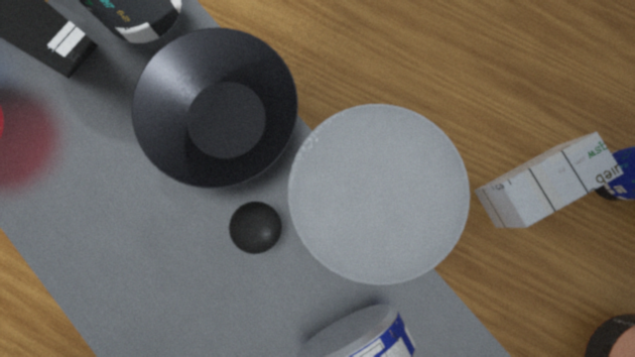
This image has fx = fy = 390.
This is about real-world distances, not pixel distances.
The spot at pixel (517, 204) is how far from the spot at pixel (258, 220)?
19.4 cm
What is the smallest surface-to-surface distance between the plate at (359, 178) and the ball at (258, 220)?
0.9 cm
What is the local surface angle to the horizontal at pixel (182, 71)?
52°
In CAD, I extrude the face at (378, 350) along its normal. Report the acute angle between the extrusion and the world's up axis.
23°
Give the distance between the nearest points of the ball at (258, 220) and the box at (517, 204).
16.9 cm
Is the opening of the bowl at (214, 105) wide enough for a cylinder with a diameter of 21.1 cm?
no
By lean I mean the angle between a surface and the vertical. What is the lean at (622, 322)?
0°
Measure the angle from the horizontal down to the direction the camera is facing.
82°
